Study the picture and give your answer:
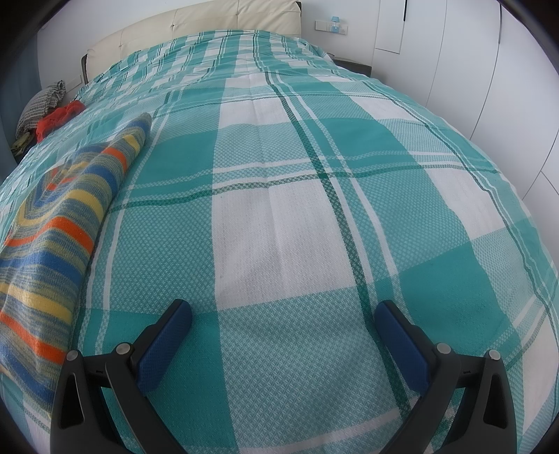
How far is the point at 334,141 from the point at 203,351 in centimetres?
18.4

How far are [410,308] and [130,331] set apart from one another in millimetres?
145

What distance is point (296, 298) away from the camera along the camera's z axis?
94 millimetres

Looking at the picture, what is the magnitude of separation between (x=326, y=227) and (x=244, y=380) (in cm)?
8.9

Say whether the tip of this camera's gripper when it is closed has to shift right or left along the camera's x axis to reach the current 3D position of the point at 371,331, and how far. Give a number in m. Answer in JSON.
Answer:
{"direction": "right", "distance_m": 0.041}

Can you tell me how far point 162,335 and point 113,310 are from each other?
0.149 feet

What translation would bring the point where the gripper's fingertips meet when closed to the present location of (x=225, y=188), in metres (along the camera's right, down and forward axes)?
(-0.038, -0.069, 0.003)

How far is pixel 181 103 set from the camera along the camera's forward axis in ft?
0.774

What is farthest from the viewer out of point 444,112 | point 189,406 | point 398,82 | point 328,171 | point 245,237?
point 398,82

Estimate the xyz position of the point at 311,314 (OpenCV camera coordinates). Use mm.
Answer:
(13, 34, 91)

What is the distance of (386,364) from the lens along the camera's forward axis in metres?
0.079

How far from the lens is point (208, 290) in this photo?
0.315 ft

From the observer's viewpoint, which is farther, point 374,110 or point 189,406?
point 374,110

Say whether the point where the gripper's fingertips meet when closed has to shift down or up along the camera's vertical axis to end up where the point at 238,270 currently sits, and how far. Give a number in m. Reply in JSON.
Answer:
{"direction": "up", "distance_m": 0.021}

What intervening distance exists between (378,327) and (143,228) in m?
0.140

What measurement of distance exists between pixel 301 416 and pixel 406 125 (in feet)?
0.946

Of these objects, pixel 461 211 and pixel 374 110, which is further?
pixel 374 110

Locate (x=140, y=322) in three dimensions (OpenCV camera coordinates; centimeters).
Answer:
(-7.1, 4.2, 8.5)

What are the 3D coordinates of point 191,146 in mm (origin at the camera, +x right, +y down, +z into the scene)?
(-81, -82, 166)

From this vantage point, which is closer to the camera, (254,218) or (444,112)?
(254,218)

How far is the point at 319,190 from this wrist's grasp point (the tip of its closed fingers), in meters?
0.072

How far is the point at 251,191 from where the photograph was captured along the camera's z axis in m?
0.132

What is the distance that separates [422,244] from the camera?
4.54 inches

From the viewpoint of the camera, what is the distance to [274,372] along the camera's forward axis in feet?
0.256

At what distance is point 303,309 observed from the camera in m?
0.092

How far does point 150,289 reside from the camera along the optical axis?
0.305ft

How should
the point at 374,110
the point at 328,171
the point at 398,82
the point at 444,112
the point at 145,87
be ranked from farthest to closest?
the point at 398,82 > the point at 444,112 > the point at 145,87 > the point at 374,110 > the point at 328,171
